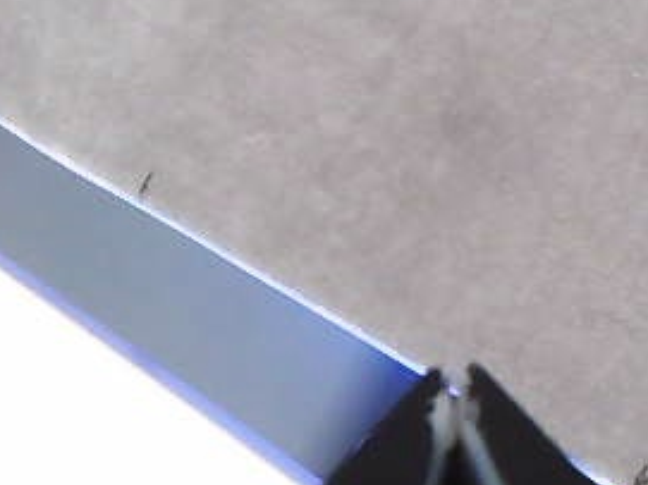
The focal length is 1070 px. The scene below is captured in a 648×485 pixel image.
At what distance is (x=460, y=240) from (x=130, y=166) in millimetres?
144

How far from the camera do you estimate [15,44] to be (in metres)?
0.477

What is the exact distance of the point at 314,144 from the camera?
0.395 metres

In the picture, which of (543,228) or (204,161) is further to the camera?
(204,161)

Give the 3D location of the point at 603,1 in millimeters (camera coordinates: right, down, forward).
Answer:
(94, -82, 352)

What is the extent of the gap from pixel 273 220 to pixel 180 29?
0.095 meters

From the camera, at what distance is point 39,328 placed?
1.424 feet

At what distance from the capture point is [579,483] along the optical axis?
0.324 ft

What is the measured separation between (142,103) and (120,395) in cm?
11.4

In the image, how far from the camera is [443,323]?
14.03 inches

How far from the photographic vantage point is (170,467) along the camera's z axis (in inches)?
15.45

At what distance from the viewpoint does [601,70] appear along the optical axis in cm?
34.8

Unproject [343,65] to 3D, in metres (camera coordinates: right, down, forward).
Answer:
(0.007, -0.065, 0.396)

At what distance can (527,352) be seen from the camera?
1.117ft

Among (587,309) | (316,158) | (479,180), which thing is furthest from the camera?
(316,158)

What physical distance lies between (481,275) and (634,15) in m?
0.101

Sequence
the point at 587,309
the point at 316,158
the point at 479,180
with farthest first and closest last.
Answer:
the point at 316,158, the point at 479,180, the point at 587,309

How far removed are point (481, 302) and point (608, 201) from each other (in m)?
0.053

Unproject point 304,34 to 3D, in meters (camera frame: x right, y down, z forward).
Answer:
(-0.007, -0.079, 0.407)

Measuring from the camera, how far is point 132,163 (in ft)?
1.419

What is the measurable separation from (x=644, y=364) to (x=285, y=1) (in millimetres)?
196

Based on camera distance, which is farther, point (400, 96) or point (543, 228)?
point (400, 96)

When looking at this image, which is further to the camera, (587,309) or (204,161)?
(204,161)
